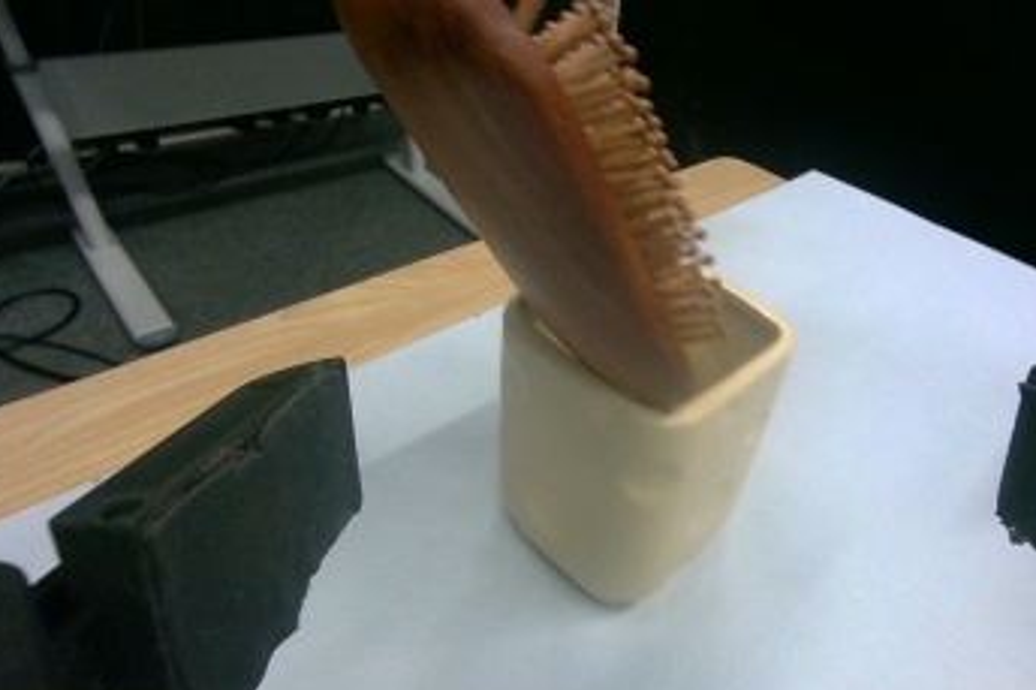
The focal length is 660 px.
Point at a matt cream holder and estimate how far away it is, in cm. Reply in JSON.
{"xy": [633, 453], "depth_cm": 20.3}
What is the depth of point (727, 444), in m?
0.22
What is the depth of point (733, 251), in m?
0.50
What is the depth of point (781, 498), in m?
0.32
